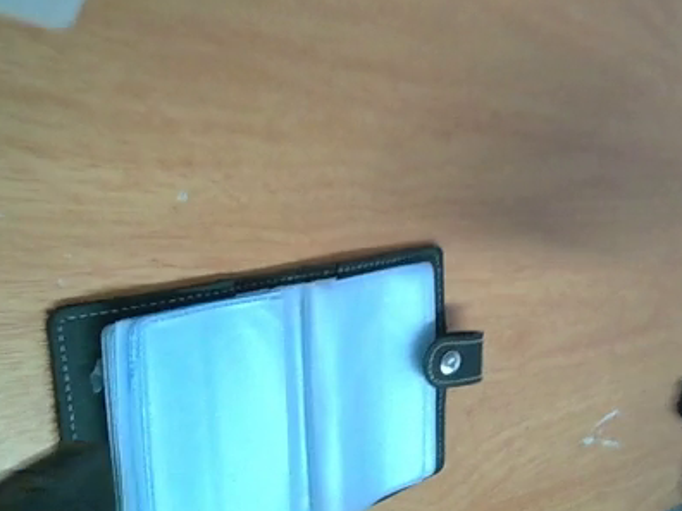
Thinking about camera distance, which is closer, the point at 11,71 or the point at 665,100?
the point at 11,71

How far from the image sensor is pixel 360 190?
262 mm

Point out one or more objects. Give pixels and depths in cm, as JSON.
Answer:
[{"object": "card holder", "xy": [267, 420], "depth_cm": 23.8}]

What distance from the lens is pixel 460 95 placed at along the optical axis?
0.950ft

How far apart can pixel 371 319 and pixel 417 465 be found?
0.072 meters

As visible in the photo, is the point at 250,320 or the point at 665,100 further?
the point at 665,100

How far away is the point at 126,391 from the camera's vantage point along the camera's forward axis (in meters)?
0.204

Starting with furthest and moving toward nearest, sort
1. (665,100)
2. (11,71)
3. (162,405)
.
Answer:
(665,100)
(162,405)
(11,71)

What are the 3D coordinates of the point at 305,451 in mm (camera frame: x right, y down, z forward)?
(-13, 72, 251)

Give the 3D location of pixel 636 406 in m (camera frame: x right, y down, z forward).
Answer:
(0.191, 0.098, 0.421)

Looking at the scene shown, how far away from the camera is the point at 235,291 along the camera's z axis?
0.232 metres

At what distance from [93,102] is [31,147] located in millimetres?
21

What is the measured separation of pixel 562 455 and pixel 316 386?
19.4 centimetres

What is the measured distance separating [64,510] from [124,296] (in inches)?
4.87

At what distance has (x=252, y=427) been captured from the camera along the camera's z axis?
0.235m

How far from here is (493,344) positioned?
32.3 cm

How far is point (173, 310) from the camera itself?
215mm

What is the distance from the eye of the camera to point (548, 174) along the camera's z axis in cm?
33.5
